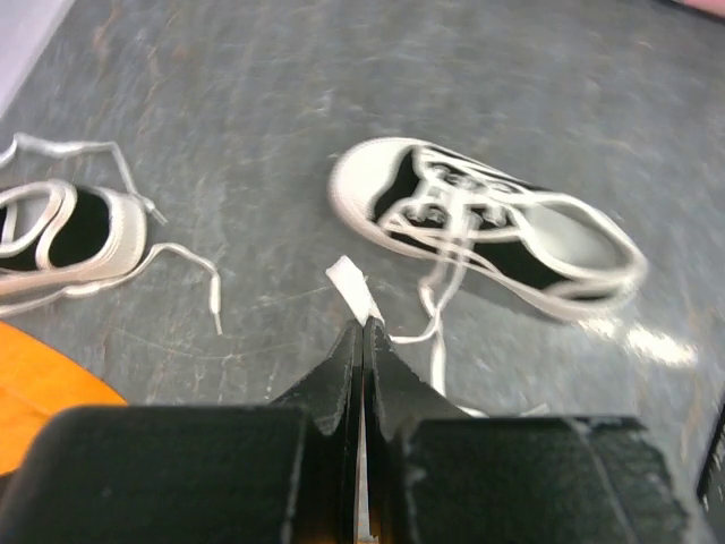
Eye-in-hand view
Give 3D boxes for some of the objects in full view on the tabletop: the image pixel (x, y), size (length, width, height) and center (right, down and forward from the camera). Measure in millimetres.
1. black and white sneaker: [557, 252], [233, 110, 87], [79, -27, 338] mm

